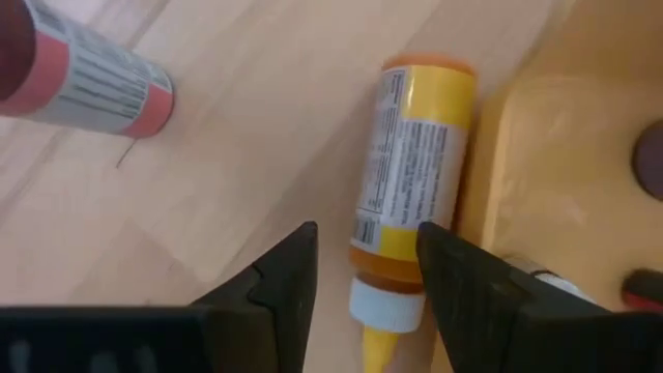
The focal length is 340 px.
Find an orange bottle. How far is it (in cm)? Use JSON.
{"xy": [408, 187], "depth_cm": 11.4}
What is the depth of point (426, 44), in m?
0.143
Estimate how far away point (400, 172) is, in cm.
11.5
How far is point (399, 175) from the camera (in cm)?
11.5
